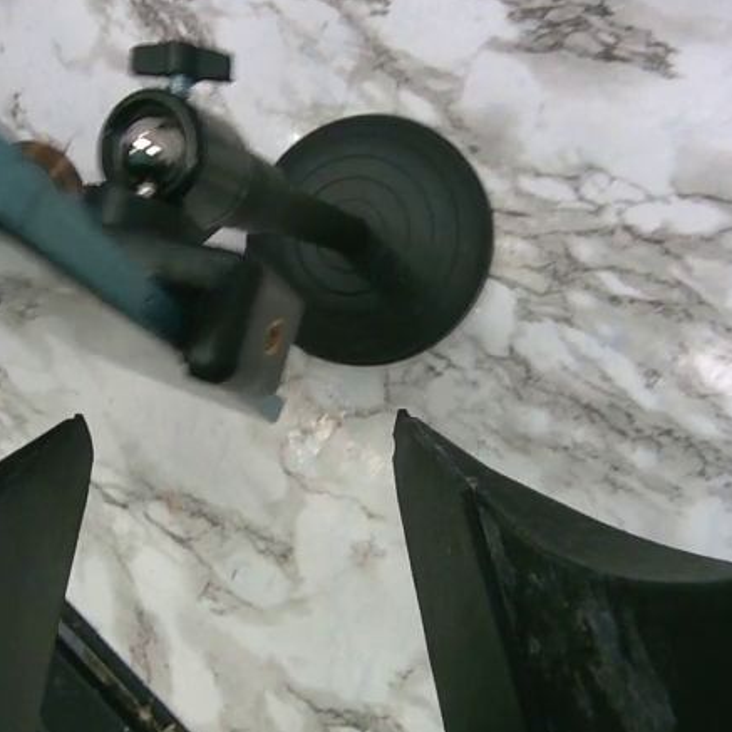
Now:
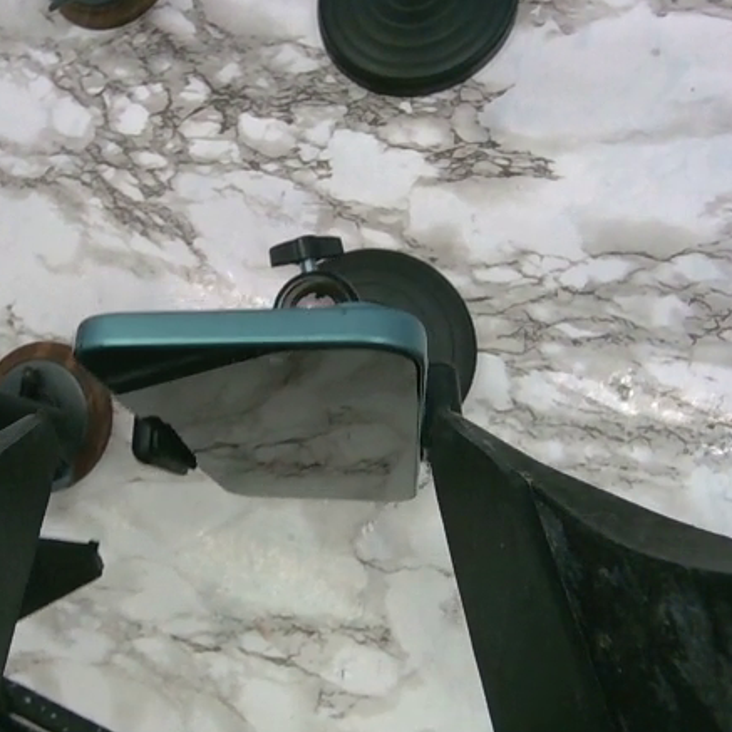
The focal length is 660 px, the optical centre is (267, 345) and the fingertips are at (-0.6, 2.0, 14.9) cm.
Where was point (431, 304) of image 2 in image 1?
[445, 204]
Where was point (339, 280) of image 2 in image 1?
[184, 108]
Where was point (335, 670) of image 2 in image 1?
[228, 568]
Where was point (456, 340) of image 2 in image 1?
[459, 258]
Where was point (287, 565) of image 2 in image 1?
[211, 448]
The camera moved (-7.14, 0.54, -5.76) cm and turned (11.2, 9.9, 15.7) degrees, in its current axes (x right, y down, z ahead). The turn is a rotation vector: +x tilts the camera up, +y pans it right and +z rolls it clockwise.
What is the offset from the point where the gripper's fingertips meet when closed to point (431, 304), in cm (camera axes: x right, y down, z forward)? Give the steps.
Same point in image 1: (445, 204)
Lens distortion: small
With the camera's turn undone = (445, 204) rotated by (-11.2, -9.9, -15.7) degrees = (300, 311)
Shift in x = 300 - 431 = -131 px
Pixels from centre = 300 - 267 = 33 px
Depth = (focal length × move right - pixels from centre × move ahead) / shift = (660 × (-7.14) - 33 × (-5.76)) / (-131) = (-4712.4 - (-190.08)) / (-131) = -4522.32 / (-131) = 34.5 cm
Right of the camera = (x - centre x) × depth / focal length = (431 - 267) × 34.5 / 660 = 8.6 cm
Down from the camera = (y - centre y) × depth / focal length = (304 - 345) × 34.5 / 660 = -2.1 cm
Offset = (right, down, depth) - fingertips = (8.6, -2.1, 34.5) - (-0.6, 2.0, 14.9) = (9.2, -4.1, 19.6) cm
Is that point where the fingertips would close? no
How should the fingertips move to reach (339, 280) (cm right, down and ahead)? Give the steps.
Same point in image 1: (184, 108)
Lens distortion: small
With the camera's turn undone = (184, 108) rotated by (-11.2, -9.9, -15.7) degrees = (28, 284)
Shift in x = 28 - 339 = -311 px
Pixels from centre = 28 - 267 = -239 px
Depth = (focal length × move right - pixels from centre × move ahead) / shift = (660 × (-7.14) - (-239) × (-5.76)) / (-311) = (-4712.4 - 1376.64) / (-311) = -6089.04 / (-311) = 19.6 cm
Right of the camera = (x - centre x) × depth / focal length = (339 - 267) × 19.6 / 660 = 2.1 cm
Down from the camera = (y - centre y) × depth / focal length = (280 - 345) × 19.6 / 660 = -1.9 cm
Offset = (right, down, depth) - fingertips = (2.1, -1.9, 19.6) - (-0.6, 2.0, 14.9) = (2.7, -3.9, 4.7) cm
Is that point where the fingertips would close? no
